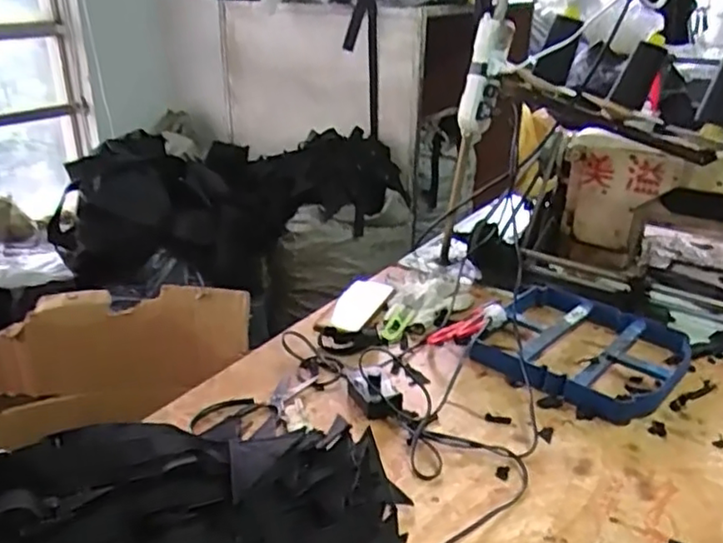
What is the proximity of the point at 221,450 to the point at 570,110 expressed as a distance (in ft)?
2.425

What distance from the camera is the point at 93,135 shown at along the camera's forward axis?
2.226 meters

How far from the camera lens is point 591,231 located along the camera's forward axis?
116.6 centimetres

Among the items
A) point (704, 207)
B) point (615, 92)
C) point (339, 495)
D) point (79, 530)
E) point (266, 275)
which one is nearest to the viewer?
point (79, 530)

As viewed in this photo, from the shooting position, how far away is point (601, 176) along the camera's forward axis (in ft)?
3.717

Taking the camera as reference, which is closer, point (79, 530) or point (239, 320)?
point (79, 530)

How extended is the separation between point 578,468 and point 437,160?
1.735 m

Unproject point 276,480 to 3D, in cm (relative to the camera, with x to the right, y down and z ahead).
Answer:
(-7.1, 17.4, 53.9)

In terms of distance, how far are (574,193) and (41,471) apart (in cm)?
97.7

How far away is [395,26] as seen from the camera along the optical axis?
1763mm

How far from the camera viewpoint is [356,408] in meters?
0.801

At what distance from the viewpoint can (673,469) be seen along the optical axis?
697mm

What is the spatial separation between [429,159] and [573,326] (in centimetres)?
144.3

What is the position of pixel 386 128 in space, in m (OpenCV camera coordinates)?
(0.070, -0.405, 1.832)

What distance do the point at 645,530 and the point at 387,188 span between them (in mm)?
1234

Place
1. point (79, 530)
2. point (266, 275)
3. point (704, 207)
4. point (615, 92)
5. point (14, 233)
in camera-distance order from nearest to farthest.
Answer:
1. point (79, 530)
2. point (615, 92)
3. point (704, 207)
4. point (266, 275)
5. point (14, 233)

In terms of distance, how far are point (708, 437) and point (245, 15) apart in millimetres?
1770

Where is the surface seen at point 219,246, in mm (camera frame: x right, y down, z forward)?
(-347, -62, 1577)

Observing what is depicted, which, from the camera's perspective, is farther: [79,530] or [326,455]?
[326,455]

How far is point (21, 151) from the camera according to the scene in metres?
2.324

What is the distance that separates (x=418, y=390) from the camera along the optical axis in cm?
81.4

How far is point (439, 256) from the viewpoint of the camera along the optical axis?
46.84 inches

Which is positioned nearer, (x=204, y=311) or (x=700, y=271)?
(x=700, y=271)
